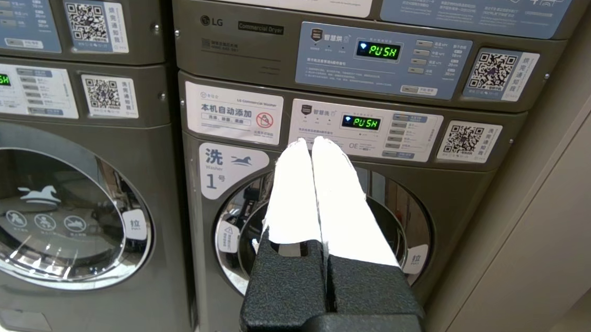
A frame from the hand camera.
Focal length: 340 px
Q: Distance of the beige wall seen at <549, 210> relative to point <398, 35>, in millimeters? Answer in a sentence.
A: The straight-line distance between point <398, 35> and the beige wall seen at <549, 210> is 541mm.
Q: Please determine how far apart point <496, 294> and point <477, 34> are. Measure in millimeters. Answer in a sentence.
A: The segment joining point <496, 294> and point <477, 34> has a length of 711mm.
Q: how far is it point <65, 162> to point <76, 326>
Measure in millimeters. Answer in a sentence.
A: Taking depth into account, point <65, 162> and point <76, 326> are 685mm apart.
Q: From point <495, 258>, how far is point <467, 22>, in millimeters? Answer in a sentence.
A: Measured in 3D, the distance from point <495, 258> to point <467, 22> is 603mm.
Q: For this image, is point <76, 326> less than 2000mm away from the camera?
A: Yes.
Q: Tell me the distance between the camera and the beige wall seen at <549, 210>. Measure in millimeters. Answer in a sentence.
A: The scene depth at the beige wall seen at <549, 210> is 769mm.
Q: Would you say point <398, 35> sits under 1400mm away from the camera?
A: Yes.
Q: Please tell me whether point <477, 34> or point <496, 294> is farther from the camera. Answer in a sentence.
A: Between point <496, 294> and point <477, 34>, the one that lies farther from the camera is point <496, 294>.
